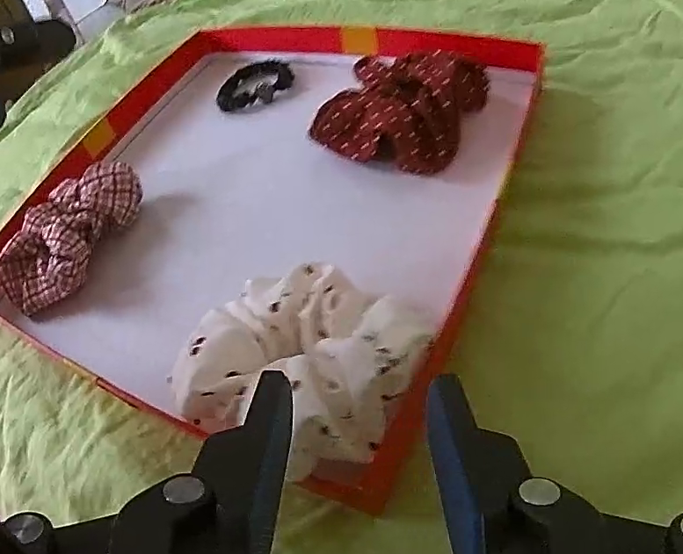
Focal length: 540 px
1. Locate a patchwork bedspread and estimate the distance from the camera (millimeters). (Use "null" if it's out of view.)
null
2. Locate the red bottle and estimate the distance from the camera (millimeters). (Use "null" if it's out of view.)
null
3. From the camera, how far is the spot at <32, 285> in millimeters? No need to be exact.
Roughly 257 millimeters from the viewpoint.
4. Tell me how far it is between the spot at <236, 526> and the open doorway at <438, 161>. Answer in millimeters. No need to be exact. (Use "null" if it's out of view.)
null
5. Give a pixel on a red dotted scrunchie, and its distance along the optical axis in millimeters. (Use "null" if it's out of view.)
<410, 111>, 256 millimeters
